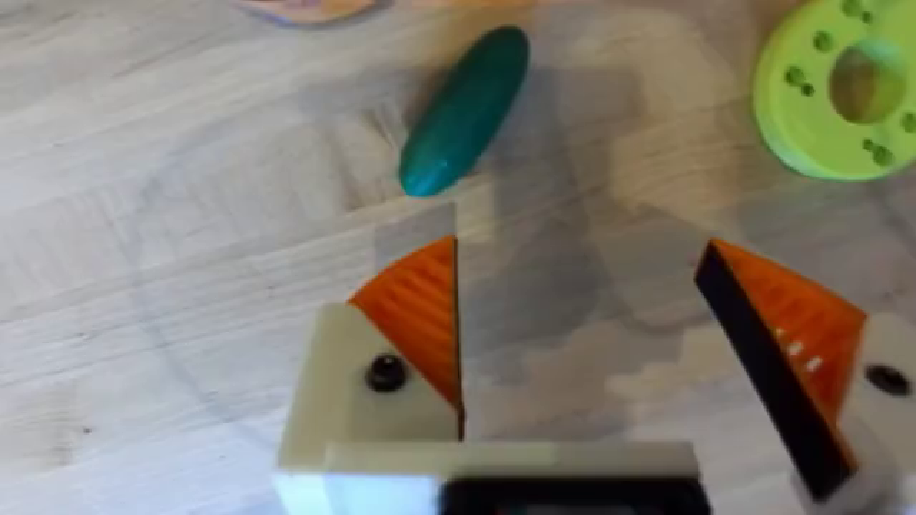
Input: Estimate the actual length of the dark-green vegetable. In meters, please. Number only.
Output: 0.096
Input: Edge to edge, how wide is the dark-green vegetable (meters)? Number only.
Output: 0.036
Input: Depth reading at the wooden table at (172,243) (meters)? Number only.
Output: 0.271
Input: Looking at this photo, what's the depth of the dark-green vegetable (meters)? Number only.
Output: 0.243
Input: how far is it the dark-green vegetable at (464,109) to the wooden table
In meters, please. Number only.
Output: 0.166
